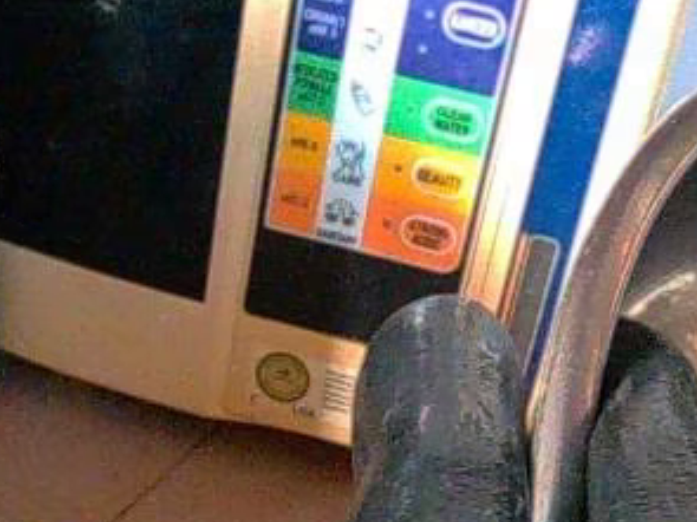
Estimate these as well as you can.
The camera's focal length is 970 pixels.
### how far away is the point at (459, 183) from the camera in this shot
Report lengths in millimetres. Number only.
306

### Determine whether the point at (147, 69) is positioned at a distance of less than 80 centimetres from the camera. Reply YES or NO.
YES

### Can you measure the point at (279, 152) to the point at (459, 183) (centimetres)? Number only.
5.9

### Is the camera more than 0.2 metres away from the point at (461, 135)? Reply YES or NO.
YES

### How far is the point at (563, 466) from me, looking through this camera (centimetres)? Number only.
7.2

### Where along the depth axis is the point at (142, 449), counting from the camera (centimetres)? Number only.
35.8

